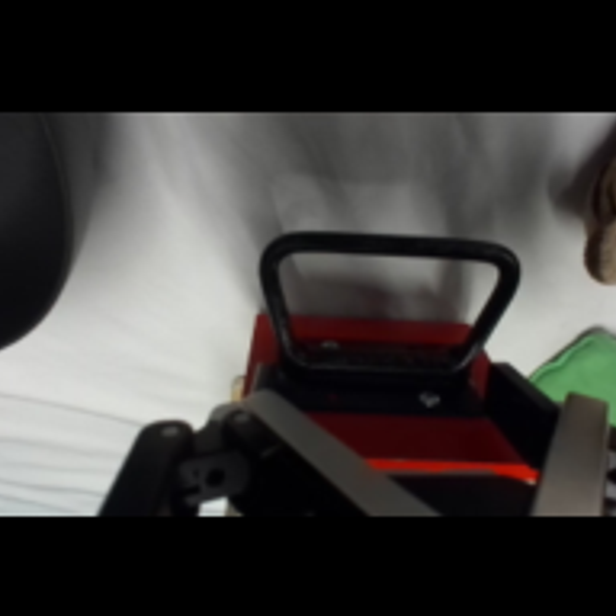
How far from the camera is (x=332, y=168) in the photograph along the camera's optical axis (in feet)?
0.55

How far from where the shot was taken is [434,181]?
0.17 metres

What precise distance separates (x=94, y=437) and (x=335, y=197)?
0.25 metres

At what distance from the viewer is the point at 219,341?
0.23 m

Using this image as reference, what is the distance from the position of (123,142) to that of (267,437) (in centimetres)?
13.8

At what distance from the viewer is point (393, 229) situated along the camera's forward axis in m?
0.18

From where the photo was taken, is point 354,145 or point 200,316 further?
point 200,316

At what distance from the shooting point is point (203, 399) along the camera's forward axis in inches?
10.15

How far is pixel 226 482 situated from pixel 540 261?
180 millimetres

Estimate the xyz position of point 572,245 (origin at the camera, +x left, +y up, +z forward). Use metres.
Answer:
(-0.128, 0.030, 0.189)

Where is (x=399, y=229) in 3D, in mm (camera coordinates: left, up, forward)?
(-43, 37, 185)

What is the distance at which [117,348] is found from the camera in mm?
231

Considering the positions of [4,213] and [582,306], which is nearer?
[4,213]

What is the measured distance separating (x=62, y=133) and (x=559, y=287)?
22.5cm

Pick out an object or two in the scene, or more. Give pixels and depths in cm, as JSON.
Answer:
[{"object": "loop handle", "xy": [389, 299], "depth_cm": 20.8}]

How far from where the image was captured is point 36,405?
26.3 centimetres

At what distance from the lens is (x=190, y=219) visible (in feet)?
0.60

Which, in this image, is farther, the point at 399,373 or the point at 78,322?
the point at 78,322
